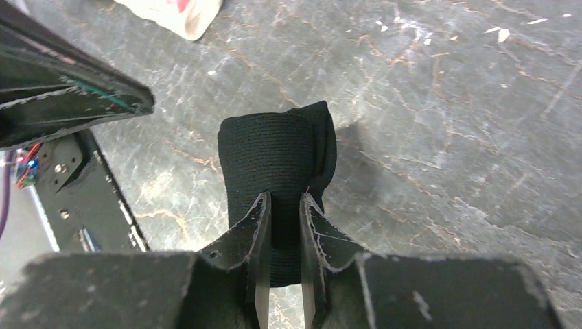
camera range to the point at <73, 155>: 13 inches
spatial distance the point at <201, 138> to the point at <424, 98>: 7 inches
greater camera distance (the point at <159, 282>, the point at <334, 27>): The point at <334, 27>
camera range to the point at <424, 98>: 8 inches
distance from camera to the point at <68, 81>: 6 inches
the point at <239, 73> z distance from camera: 10 inches
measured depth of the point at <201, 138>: 11 inches
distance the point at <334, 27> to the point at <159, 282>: 9 inches
